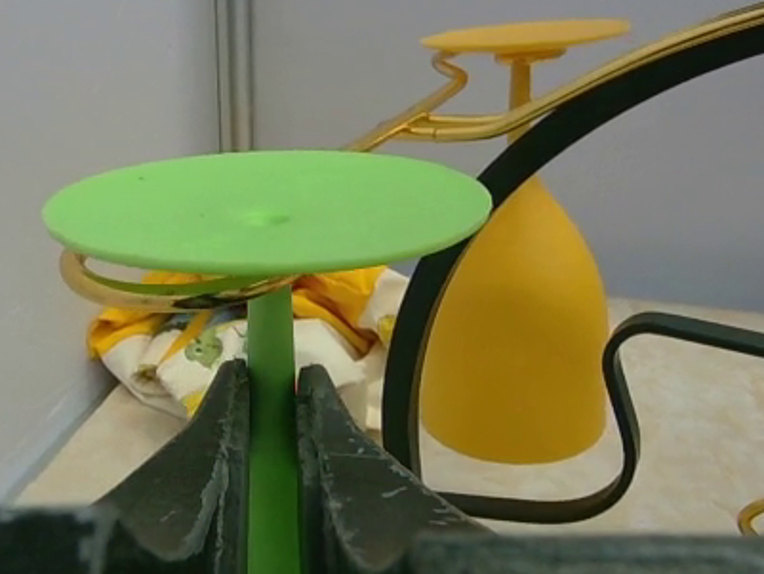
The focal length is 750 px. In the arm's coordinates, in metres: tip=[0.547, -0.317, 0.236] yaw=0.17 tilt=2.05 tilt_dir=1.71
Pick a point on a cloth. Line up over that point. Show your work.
Cloth: pixel (162, 355)
Spot straight below the gripper: (277, 381)
Offset right in the picture ≈ -0.094 m
Offset up in the picture ≈ 0.321 m
Picture right, in the arm's axes = (cos(yaw), sin(yaw)) = (cos(0.17), sin(0.17)) = (0.986, 0.169)
Picture up, in the arm's axes = (-sin(yaw), cos(yaw)) = (-0.169, 0.986)
Move = offset right × picture right + offset up × picture up = -0.094 × (0.986, 0.169) + 0.321 × (-0.169, 0.986) = (-0.147, 0.301) m
New position = tip + move = (0.547, -0.317) + (-0.147, 0.301) = (0.400, -0.016) m
Distance to move = √((-0.147)² + 0.301²) = 0.335 m
Lined up already (within 0.02 m)? 0.335 ≥ 0.02, so no
